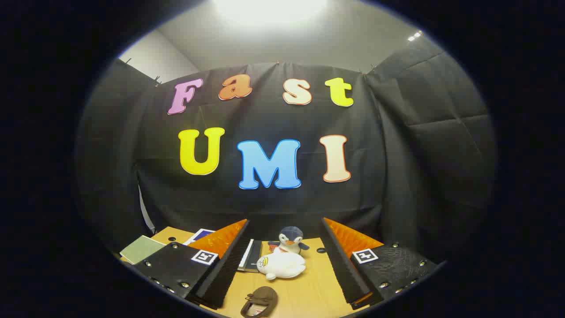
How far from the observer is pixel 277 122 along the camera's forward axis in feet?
2.67

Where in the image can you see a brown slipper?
[259, 301]

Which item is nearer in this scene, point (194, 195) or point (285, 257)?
point (285, 257)

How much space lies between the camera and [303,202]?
798 mm

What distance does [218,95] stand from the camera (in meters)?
0.80

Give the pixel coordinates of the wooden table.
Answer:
[315, 287]

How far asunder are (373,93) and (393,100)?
20.7cm

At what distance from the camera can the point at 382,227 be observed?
0.71 m

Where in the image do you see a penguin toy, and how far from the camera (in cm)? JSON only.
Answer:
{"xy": [290, 240], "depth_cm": 47.4}

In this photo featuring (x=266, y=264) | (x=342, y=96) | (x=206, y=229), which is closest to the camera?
(x=266, y=264)

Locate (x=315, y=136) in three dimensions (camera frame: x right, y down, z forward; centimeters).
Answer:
(16.7, -19.4, 82.7)

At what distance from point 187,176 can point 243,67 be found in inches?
38.42

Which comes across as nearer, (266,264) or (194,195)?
(266,264)

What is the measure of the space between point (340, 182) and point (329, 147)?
25.1 cm

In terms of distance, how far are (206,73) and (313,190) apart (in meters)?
1.27

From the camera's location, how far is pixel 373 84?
776mm

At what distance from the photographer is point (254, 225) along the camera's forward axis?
769 mm

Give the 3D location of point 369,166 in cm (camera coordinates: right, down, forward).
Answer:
(51.2, 1.3, 80.0)

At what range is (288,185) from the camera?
79.7 cm

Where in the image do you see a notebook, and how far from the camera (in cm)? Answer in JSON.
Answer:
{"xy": [251, 256], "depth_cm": 51.3}

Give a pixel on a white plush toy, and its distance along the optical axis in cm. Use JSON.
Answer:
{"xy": [281, 266], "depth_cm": 38.4}

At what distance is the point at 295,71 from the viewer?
84.0 centimetres
